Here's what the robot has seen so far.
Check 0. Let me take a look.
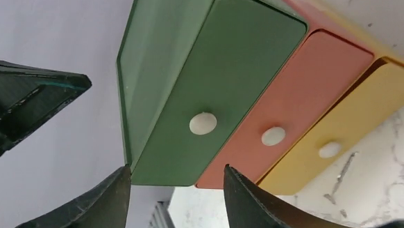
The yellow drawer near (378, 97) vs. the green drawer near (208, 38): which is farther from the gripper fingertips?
the yellow drawer
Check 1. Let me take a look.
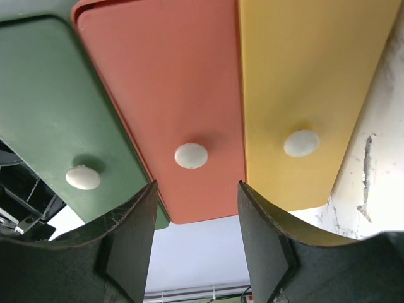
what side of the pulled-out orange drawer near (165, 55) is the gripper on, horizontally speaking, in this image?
right
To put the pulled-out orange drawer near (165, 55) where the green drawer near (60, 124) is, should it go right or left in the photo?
left
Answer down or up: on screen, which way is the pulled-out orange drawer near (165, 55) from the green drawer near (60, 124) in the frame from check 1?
up
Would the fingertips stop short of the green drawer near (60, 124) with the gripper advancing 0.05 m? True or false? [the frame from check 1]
false
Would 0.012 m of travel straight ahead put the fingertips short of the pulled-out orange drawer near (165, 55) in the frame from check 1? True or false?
true
